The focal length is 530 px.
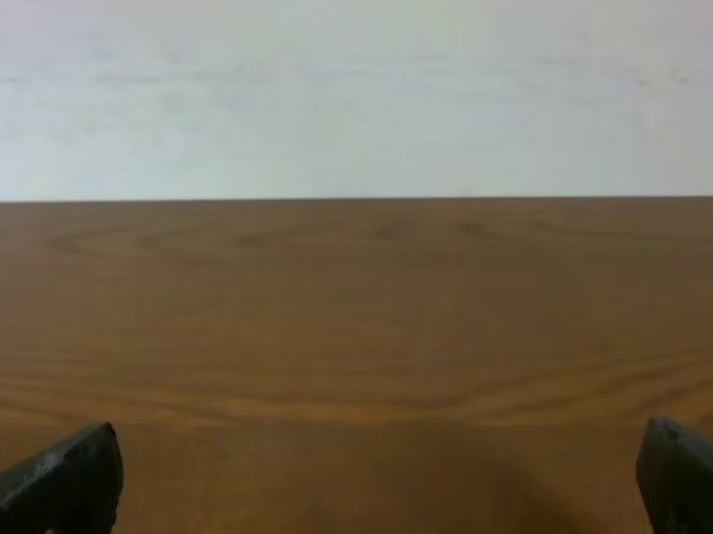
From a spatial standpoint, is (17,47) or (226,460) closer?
(226,460)

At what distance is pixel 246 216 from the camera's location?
0.581 metres

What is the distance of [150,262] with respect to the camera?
0.500 metres

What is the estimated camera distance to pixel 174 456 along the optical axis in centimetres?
30.4

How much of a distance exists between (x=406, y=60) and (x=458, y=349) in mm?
317

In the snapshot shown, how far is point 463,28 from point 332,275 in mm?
282

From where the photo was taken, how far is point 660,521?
0.087 metres

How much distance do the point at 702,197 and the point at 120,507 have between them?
65.0cm

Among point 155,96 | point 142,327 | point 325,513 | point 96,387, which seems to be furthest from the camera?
point 155,96

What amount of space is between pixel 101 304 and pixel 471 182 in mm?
398

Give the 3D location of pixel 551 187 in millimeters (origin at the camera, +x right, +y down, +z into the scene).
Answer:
(225, -92, 600)

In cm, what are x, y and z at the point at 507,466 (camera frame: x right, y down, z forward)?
(8.5, 11.2, 29.0)

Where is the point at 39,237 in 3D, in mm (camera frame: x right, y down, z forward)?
(-325, -30, 550)

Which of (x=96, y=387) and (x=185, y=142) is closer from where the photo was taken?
(x=96, y=387)

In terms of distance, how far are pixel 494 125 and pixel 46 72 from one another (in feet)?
1.570

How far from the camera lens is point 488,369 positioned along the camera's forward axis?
35.9cm

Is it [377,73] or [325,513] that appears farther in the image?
[377,73]

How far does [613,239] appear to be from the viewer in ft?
1.691

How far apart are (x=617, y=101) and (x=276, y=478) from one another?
50.8 centimetres

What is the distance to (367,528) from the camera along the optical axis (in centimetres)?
26.1

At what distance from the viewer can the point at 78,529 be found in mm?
85

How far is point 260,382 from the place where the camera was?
355 mm

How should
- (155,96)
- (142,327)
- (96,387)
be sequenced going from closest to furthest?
(96,387), (142,327), (155,96)
